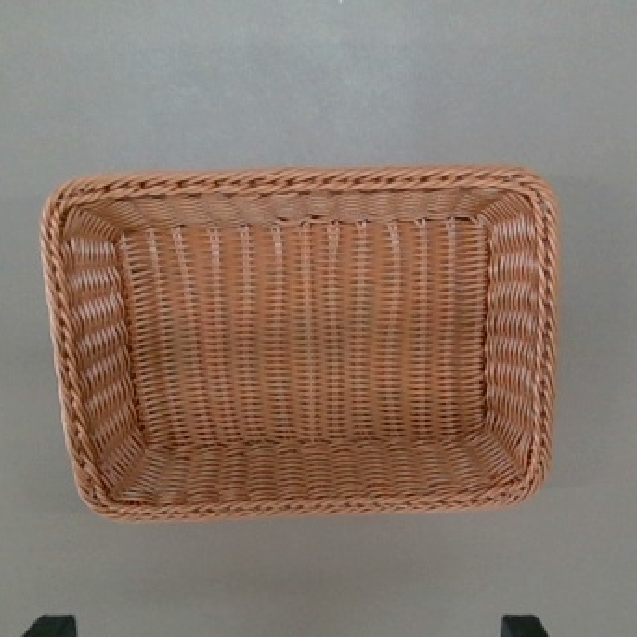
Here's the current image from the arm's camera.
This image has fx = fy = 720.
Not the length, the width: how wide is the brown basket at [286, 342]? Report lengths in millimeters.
around 240 mm
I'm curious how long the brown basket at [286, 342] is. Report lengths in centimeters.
around 34.0 cm
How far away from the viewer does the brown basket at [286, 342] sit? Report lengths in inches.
around 21.6 in
